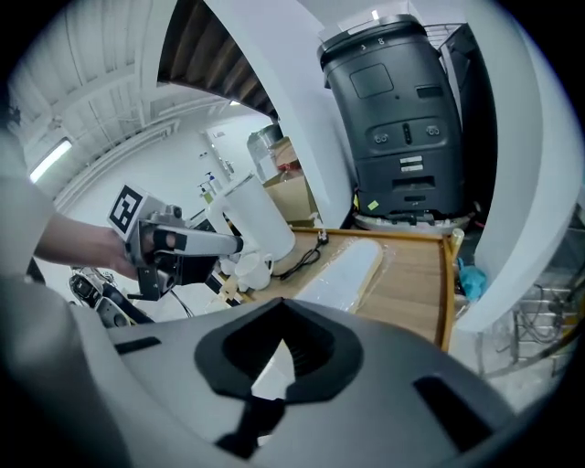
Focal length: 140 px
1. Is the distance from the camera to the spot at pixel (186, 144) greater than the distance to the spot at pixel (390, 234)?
yes
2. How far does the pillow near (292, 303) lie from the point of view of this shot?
can't see any pillow
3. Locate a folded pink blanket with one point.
folded pink blanket not found
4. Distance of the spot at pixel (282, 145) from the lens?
about 46.1 inches
